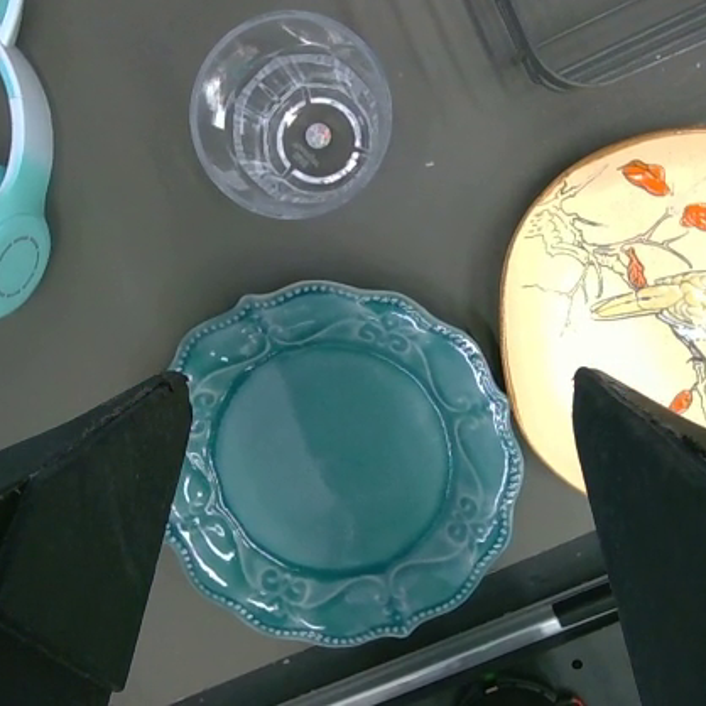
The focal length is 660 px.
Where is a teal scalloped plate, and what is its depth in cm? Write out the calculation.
Position in the image: (352, 477)
Opposite edges: (342, 646), (349, 288)
Size in the image = √((349 - 342)² + (646 - 288)²) = 358 px
Physical size ≈ 19.9 cm
Depth = focal length × physical size / size in the image = 660 × 19.9 / 358 = 36.7 cm
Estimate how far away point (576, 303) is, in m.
0.348
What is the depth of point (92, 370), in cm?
37.9
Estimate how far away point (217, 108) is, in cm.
28.5
